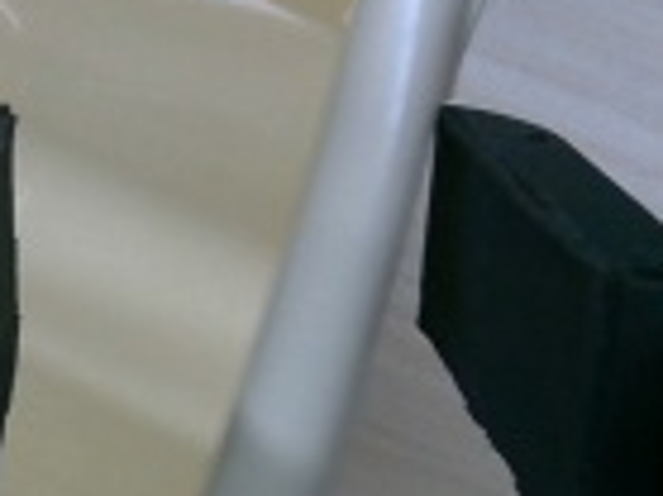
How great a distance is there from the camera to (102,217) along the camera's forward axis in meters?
0.249

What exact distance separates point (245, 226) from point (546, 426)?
17.0 cm

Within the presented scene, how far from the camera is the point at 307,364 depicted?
84 millimetres

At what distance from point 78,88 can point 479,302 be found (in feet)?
0.600

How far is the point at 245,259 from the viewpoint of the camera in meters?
0.249

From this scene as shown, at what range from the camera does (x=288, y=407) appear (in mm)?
83

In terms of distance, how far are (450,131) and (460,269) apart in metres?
0.012

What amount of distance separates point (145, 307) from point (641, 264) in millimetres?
180

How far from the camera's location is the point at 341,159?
0.088 metres

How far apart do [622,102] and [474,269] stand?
181mm

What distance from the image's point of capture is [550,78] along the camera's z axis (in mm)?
262

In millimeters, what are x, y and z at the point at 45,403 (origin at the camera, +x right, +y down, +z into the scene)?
(-67, 36, 240)

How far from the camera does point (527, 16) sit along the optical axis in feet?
0.868

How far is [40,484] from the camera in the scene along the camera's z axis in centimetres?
23.6

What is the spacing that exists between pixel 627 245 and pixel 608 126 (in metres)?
0.188

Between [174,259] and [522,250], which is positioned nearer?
[522,250]

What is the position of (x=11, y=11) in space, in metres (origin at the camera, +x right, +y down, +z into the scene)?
(-0.083, -0.061, 0.257)

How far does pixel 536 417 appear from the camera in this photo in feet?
0.284

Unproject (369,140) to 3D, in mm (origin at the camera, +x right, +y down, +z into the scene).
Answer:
(3, -9, 88)
